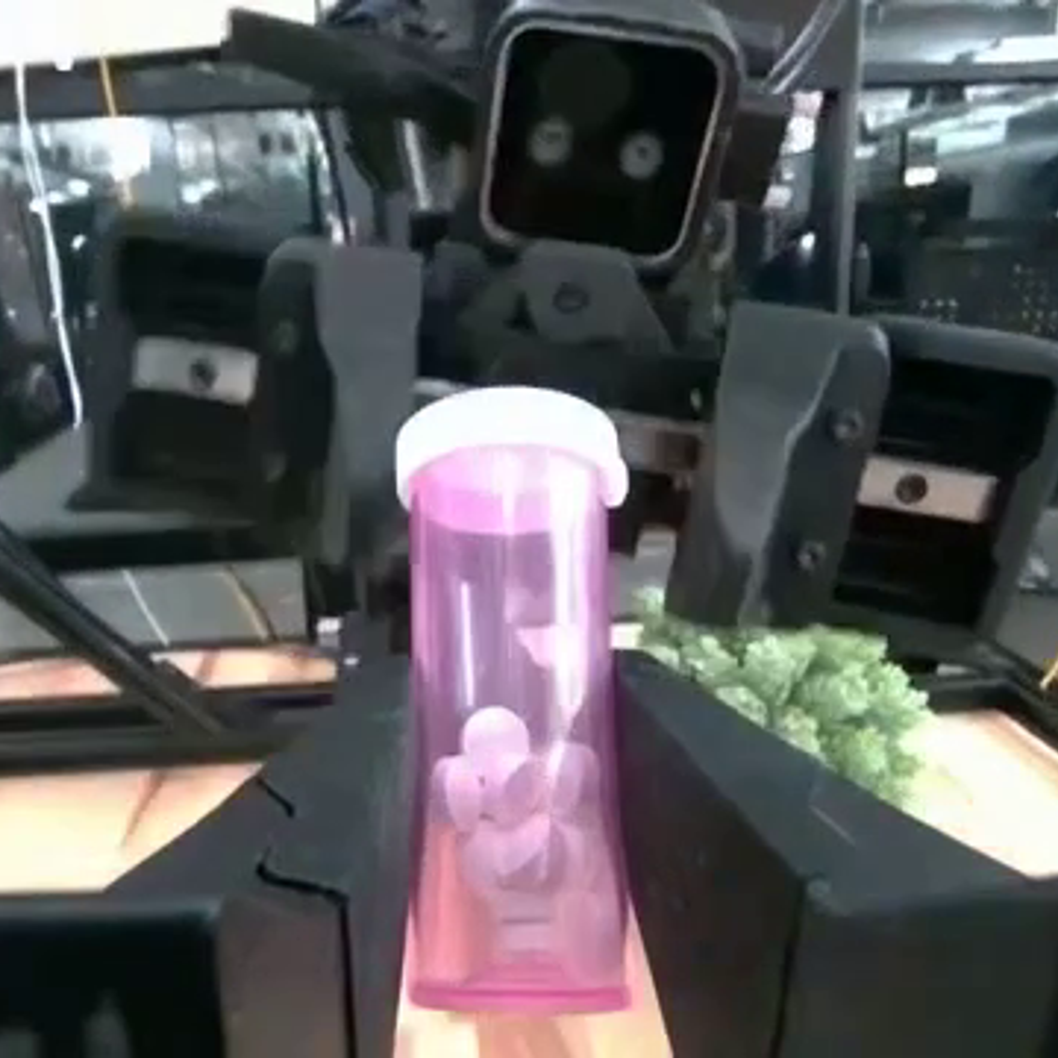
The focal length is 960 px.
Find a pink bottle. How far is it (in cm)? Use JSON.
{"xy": [509, 465], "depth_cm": 10.0}
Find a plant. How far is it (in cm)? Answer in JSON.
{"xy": [809, 680], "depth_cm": 39.3}
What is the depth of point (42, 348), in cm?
336.8
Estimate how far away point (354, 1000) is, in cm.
6.3
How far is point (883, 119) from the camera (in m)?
3.478
